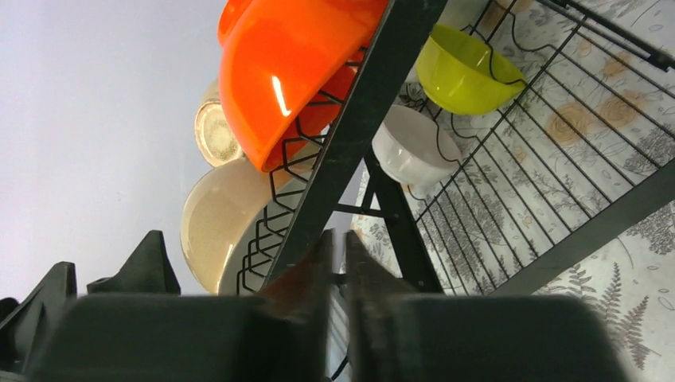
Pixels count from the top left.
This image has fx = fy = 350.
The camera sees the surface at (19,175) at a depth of 52 cm.
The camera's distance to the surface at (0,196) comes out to 51 cm.
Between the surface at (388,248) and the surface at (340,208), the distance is 16 cm.
